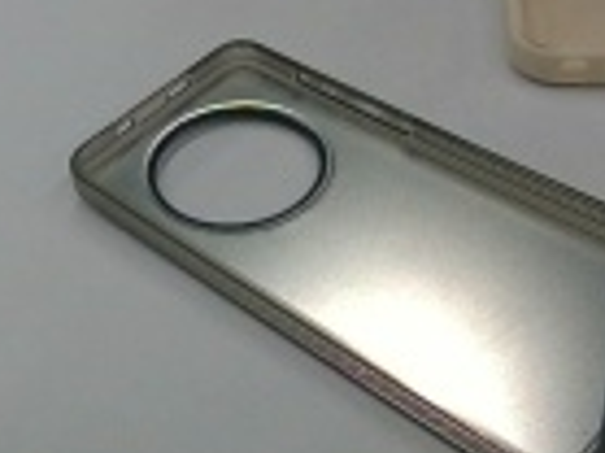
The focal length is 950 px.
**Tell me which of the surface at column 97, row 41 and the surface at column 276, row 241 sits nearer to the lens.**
The surface at column 276, row 241.

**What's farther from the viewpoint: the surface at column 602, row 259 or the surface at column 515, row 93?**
The surface at column 515, row 93.

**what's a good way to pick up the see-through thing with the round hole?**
grip it gently by its raised side edges so the thin shell doesn't bend.

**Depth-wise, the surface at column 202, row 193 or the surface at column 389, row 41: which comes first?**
The surface at column 202, row 193.

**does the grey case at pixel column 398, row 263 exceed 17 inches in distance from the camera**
No.

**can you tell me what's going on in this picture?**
a translucent grey phone case with a big round camera cutout lies on a pale surface, with the corner of a beige object at the top right.

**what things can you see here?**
a clear grey phone case, part of a beige item, a pale surface

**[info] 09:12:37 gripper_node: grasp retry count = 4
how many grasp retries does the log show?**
the log shows 4 grasp retries.

